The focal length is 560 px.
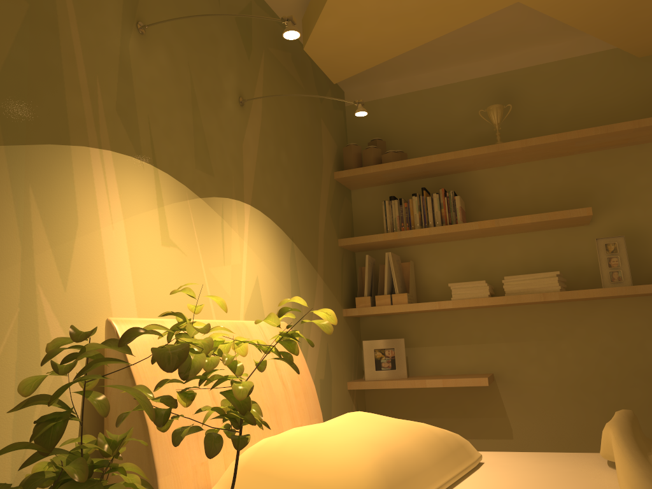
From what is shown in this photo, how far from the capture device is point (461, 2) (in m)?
2.34

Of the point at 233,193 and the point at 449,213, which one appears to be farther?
the point at 449,213

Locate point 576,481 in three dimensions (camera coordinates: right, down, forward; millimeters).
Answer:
(687, 649, 1548)

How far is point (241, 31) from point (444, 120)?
1.49 metres

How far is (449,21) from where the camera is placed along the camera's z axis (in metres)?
2.48

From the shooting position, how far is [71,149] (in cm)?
143

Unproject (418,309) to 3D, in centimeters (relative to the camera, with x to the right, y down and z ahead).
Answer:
(49, 34, 301)

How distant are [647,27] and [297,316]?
2.11 m

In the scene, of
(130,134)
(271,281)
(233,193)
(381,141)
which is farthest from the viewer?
(381,141)

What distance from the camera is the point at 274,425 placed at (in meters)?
1.86

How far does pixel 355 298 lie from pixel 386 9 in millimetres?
1529

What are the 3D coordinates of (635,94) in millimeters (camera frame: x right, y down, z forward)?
(1670, -808, 3043)

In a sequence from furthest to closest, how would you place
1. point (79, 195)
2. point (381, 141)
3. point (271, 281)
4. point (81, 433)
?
point (381, 141) > point (271, 281) > point (79, 195) > point (81, 433)

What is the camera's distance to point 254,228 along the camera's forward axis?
2.30 meters

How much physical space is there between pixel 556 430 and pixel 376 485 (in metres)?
2.05

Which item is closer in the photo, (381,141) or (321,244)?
(321,244)

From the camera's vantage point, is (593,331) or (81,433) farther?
(593,331)

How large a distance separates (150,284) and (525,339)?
218 cm

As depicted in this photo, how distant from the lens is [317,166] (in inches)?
121

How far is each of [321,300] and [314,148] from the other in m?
0.82

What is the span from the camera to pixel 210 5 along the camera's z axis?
85.6 inches

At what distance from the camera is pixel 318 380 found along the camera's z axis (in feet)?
8.98

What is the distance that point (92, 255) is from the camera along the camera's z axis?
1.45m
